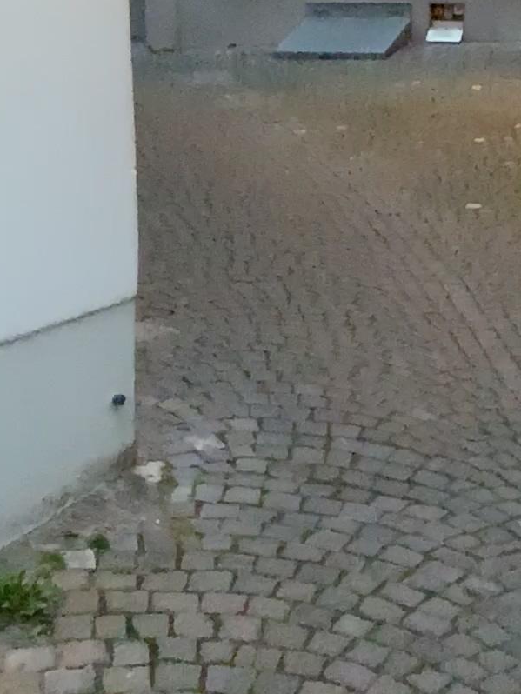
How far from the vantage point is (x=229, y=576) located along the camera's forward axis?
272 cm

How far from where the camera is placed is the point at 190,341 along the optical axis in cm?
403

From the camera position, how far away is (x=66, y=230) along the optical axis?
2.88 meters

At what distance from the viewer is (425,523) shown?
300 centimetres

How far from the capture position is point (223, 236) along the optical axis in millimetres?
5006

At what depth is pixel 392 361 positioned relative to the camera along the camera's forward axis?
13.0ft

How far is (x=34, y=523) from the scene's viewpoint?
287 centimetres
